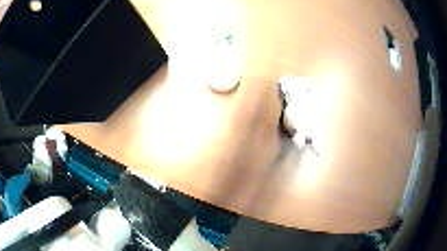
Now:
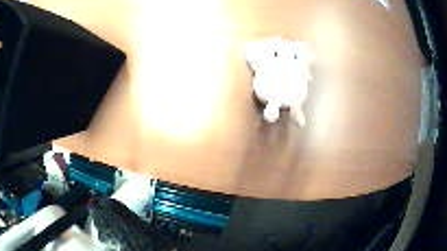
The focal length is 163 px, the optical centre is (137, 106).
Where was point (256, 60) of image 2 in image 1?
[290, 92]
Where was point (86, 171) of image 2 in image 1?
[87, 164]
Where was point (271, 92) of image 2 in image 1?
[297, 121]
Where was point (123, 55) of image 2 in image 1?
[165, 56]
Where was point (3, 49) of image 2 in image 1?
[42, 14]
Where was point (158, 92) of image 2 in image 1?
[189, 100]
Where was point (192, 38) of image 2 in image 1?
[233, 58]
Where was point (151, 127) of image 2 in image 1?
[174, 133]
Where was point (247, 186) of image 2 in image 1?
[252, 206]
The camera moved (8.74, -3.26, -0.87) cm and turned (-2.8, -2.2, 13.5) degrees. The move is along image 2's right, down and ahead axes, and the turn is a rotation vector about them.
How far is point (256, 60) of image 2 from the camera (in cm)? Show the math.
Match in image 1: (290, 92)
Lens distortion: too large to triangulate
Depth: about 26.6 cm
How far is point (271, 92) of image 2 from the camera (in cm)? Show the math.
Match in image 1: (297, 121)
Lens distortion: too large to triangulate
Depth: about 23.1 cm
